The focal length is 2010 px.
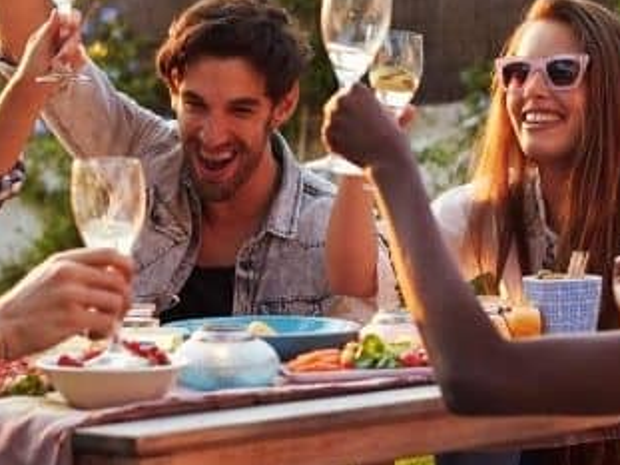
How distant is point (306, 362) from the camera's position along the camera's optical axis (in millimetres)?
3043

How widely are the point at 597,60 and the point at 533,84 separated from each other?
159 millimetres

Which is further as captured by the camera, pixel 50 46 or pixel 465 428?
pixel 50 46

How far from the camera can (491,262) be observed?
4.15m

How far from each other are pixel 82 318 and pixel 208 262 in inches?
72.4

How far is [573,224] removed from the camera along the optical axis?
4.06 metres

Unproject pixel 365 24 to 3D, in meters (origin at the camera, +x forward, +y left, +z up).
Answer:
(2.99, -0.08, 0.31)

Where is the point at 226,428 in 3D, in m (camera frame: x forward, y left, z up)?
(2.55, 0.11, -0.25)

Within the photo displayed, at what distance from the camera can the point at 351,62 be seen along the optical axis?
118 inches

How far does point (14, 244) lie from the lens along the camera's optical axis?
38.1 ft

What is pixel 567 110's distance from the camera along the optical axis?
407 centimetres

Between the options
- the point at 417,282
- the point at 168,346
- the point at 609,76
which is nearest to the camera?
the point at 417,282

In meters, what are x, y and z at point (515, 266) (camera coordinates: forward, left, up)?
(4.14, -0.42, -0.07)

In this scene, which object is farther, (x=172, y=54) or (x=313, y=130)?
(x=313, y=130)

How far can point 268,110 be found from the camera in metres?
4.32

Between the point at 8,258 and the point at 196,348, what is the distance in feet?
29.2

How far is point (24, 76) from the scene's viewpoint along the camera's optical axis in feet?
11.7

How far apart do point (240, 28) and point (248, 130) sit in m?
0.22

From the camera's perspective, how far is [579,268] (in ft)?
11.1

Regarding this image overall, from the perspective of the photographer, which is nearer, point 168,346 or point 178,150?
point 168,346

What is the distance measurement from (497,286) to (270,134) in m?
0.64

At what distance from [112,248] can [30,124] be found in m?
1.10

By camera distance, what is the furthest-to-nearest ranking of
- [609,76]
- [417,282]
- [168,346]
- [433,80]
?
[433,80], [609,76], [168,346], [417,282]
